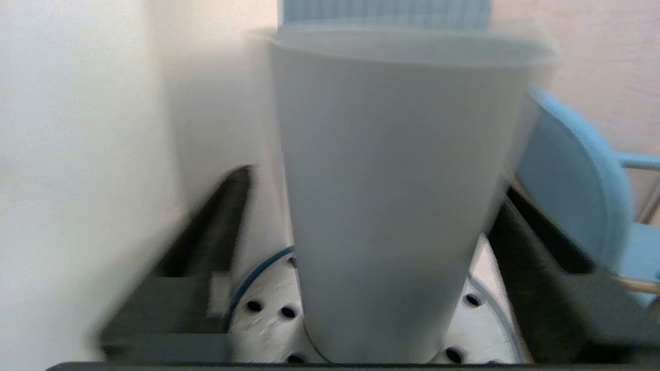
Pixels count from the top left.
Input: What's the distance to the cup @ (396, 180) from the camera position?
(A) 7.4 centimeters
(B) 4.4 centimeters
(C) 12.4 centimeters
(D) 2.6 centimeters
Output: A
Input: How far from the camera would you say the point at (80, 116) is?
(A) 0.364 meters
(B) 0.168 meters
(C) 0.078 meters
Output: C
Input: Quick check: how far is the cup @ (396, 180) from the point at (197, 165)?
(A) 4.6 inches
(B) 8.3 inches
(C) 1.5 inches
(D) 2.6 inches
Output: D
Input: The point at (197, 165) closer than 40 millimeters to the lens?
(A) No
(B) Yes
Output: A
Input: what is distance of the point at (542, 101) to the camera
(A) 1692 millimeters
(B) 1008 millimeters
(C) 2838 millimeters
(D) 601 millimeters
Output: D
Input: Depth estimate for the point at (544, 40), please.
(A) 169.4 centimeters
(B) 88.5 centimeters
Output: B
